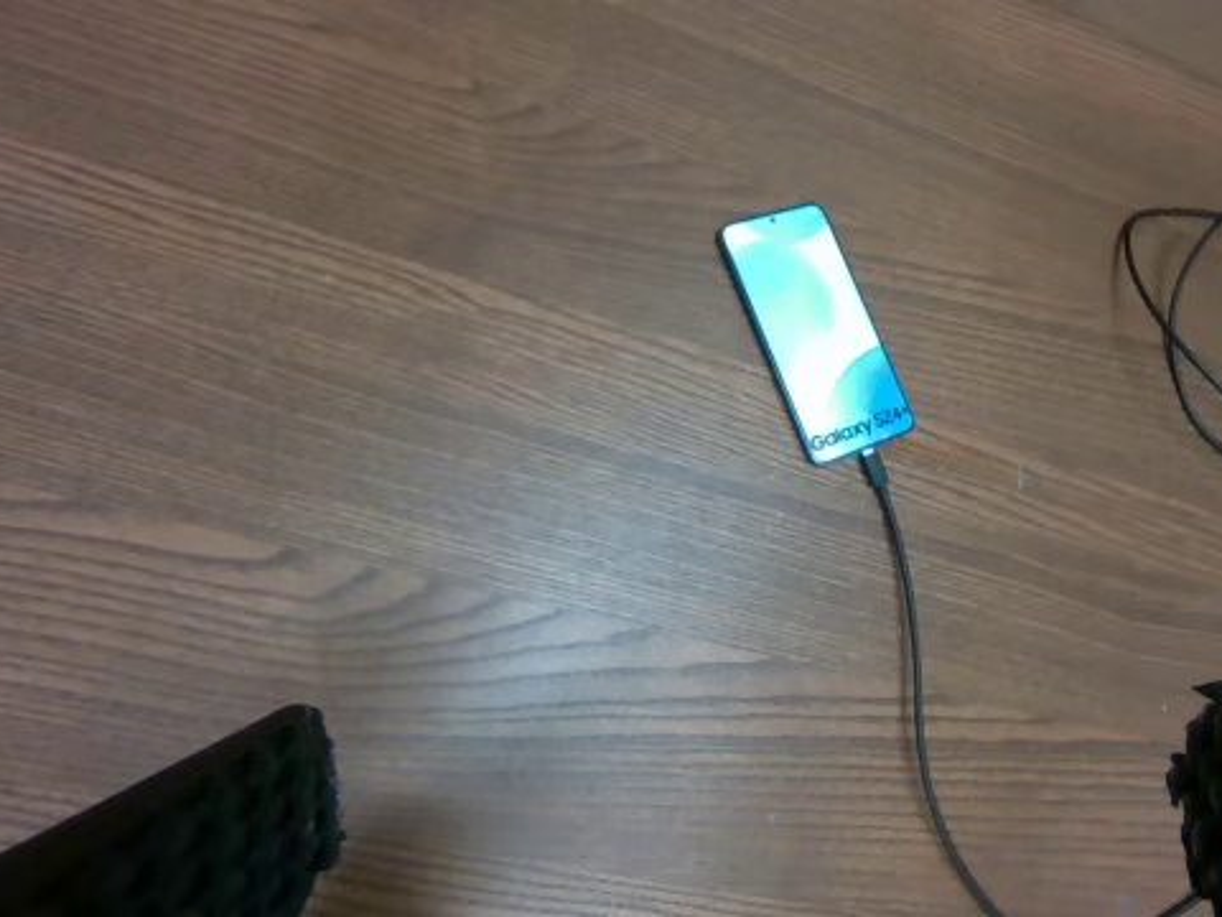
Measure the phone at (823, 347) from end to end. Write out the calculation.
Actual span ≈ 15.5 cm
Edge pixels: (768, 214), (865, 446)
Span in pixels = √((865 − 768)² + (446 − 214)²) = 251 px
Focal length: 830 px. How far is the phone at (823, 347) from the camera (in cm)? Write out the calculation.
Depth = focal length × actual span ÷ span in pixels = 830 × 15.5 ÷ 251 = 51.3 cm
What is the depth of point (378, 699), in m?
0.39
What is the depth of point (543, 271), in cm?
46.5
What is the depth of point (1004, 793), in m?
0.48
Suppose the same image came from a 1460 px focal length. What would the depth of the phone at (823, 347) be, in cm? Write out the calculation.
Depth = focal length × actual span ÷ span in pixels = 1460 × 15.5 ÷ 251 = 90.2 cm
